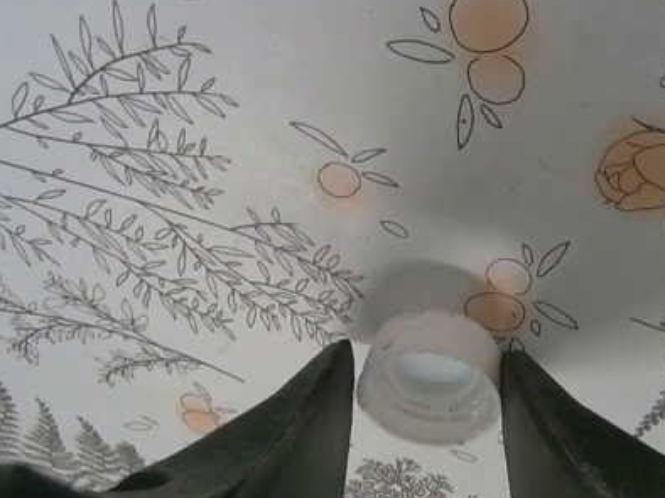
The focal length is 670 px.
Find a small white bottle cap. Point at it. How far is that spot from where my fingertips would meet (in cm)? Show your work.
Where the fingertips would meet: pixel (425, 359), depth ≈ 14.9 cm
Small white bottle cap: pixel (427, 382), depth ≈ 14.4 cm
Ahead = object depth - fingertip depth = 14.4 - 14.9 = -0.5 cm
Right of the fingertips ≈ 0.0 cm
Down from the fingertips ≈ 0.4 cm
Distance = √(ahead² + right² + down²) = √((-0.5)² + 0.0² + 0.4²) = 0.6 cm
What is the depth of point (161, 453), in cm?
19.8
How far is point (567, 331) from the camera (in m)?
0.142
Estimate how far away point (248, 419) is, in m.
0.099
